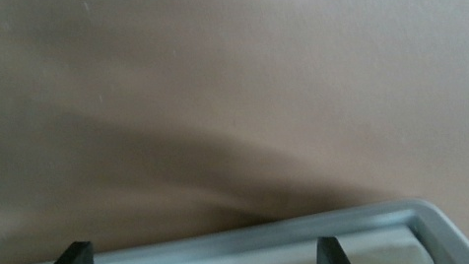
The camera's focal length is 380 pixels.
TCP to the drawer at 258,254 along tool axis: 3.3 cm
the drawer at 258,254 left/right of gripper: right
